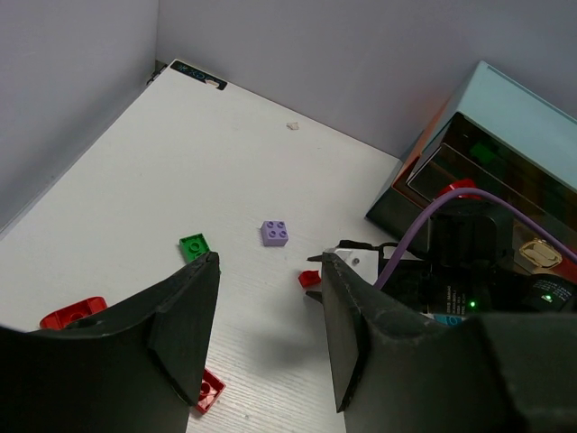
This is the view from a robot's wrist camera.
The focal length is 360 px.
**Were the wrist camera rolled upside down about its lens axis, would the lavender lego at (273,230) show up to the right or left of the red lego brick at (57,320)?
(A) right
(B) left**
(B) left

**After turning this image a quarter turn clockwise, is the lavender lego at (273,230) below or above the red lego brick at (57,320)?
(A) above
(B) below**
(B) below

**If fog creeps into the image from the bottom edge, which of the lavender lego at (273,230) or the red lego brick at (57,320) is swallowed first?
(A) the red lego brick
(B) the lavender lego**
(A) the red lego brick

